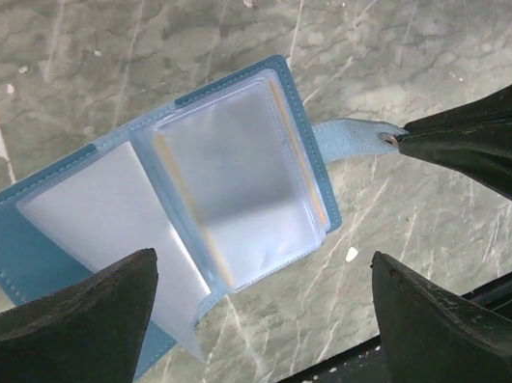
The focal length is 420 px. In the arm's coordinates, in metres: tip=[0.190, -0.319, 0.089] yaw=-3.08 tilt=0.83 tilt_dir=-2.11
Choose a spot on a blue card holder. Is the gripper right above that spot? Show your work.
Blue card holder: at (12, 230)
Spot straight below the gripper: (199, 220)
Error right in the picture ≈ -0.077 m
Error up in the picture ≈ 0.004 m
Picture right, in the arm's axes = (cos(yaw), sin(yaw)) = (cos(-3.08), sin(-3.08)) = (-0.998, -0.062)
Picture up, in the arm's axes = (-sin(yaw), cos(yaw)) = (0.062, -0.998)
Move = error right · picture right + error up · picture up = -0.077 · (-0.998, -0.062) + 0.004 · (0.062, -0.998) = (0.077, 0.001) m
Target = tip + move = (0.190, -0.319) + (0.077, 0.001) = (0.267, -0.318) m
Distance to move = √(0.077² + 0.001²) = 0.077 m
Lined up (within 0.02 m)? 0.077 ≥ 0.02, so no
